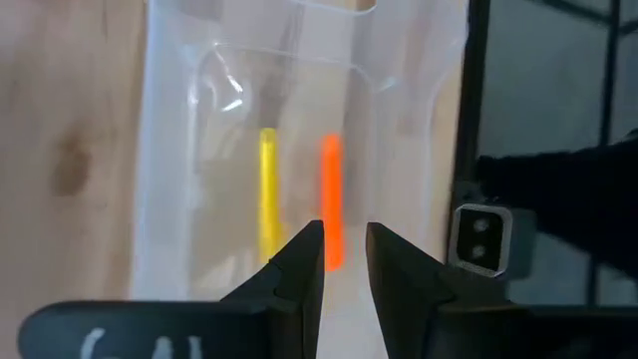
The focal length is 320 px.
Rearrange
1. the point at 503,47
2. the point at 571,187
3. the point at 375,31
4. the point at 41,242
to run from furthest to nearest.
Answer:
the point at 571,187, the point at 503,47, the point at 375,31, the point at 41,242

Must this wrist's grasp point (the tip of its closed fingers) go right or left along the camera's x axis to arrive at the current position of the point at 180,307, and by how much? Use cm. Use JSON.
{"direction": "left", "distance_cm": 2.5}

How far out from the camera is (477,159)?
0.831 feet

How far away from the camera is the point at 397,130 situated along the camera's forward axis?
0.766ft

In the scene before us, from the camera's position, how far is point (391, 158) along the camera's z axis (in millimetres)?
232

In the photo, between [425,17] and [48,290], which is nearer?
[48,290]

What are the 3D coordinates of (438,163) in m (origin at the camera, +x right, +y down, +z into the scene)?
(0.088, -0.015, 0.244)

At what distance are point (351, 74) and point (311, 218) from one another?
10.3 cm

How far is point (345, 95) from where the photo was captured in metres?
0.22

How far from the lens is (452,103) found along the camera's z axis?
0.812 ft

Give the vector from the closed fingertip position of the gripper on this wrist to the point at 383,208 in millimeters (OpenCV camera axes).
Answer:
(34, -1, 121)

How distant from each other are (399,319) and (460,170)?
7.81 inches

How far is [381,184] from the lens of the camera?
0.755 ft

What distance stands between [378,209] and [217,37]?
15.3 centimetres

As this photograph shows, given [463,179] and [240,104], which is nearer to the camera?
[240,104]

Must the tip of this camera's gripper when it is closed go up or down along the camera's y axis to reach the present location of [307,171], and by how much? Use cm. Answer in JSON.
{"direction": "up", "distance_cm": 2.7}

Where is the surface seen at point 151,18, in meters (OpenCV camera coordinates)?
(-0.099, -0.095, 0.185)

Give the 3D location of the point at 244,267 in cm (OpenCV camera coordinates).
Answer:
(-4.8, 5.3, 20.2)

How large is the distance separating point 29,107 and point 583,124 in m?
0.41

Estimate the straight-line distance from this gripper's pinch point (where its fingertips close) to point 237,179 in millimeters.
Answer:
111

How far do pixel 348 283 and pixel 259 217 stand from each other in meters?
0.08

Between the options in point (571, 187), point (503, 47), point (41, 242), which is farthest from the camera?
point (571, 187)

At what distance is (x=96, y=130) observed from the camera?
177mm

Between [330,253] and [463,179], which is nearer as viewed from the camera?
[330,253]

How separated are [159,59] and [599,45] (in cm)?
36.8

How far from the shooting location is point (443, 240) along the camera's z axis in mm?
246

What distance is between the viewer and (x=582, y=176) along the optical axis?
29.1 cm
